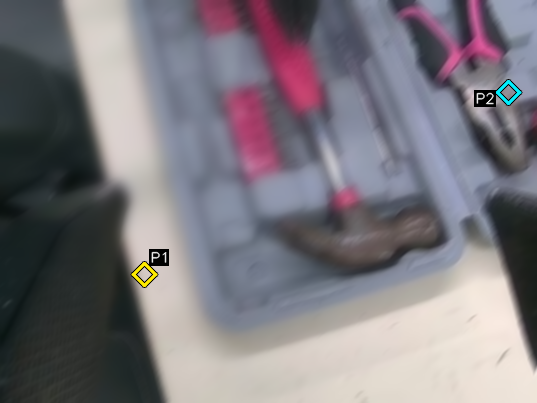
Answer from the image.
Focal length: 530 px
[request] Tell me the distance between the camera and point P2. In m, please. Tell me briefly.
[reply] Approximately 0.257 m.
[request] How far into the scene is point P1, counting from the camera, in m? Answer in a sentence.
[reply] I'd estimate 0.243 m.
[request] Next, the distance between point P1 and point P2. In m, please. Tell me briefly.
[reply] Around 0.197 m.
